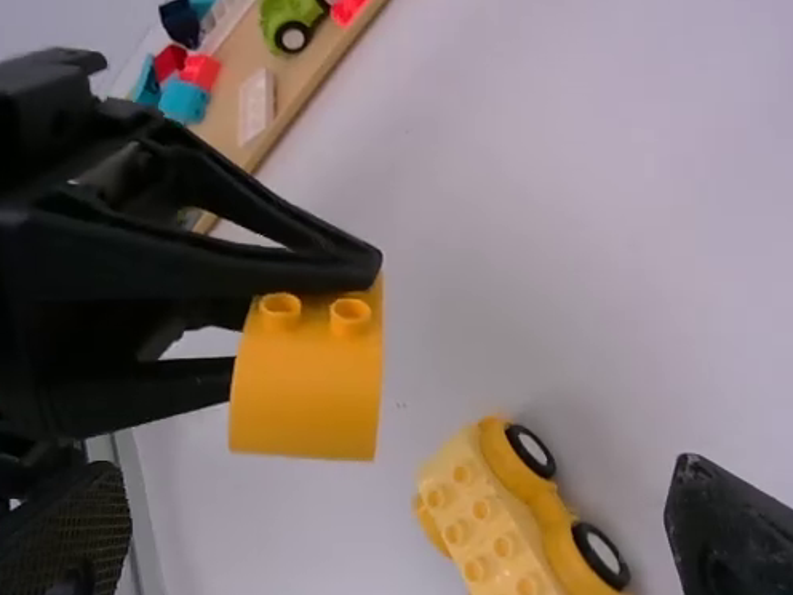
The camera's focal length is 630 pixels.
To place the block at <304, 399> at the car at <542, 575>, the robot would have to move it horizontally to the right in the image.
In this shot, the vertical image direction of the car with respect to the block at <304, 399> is down.
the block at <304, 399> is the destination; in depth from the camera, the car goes closer
